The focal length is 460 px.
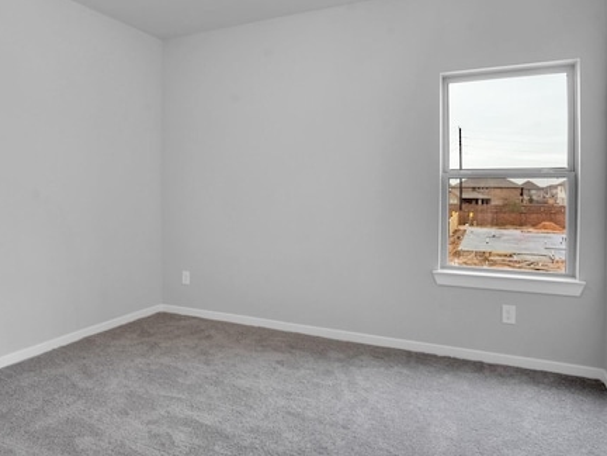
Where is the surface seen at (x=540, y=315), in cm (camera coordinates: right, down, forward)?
(152, 56, 305)

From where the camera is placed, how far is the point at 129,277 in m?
3.97

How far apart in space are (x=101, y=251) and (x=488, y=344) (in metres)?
2.99

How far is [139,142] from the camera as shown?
3983 millimetres

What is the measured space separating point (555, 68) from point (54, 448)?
3.56 m

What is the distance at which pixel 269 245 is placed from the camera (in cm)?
385

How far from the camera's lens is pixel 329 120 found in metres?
3.55

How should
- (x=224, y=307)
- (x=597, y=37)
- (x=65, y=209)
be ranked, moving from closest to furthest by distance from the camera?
(x=597, y=37) < (x=65, y=209) < (x=224, y=307)

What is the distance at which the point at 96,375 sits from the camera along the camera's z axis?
2.82 metres

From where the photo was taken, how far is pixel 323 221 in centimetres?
363

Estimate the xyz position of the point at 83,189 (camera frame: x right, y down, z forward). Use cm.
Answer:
(-172, -30, 348)

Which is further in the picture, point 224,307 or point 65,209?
point 224,307

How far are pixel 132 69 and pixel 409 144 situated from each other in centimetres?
245

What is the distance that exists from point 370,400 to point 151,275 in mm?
2454

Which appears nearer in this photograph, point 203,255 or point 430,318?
point 430,318

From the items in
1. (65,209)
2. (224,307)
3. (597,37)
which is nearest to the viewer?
(597,37)

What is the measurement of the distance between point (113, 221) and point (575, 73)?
357cm

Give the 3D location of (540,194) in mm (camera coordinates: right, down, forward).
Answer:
(1578, -226, 3126)

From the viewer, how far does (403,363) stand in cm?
313

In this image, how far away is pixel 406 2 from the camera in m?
3.26

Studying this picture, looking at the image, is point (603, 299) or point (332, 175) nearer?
point (603, 299)

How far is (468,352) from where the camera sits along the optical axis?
10.6ft

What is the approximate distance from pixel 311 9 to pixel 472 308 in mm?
2534
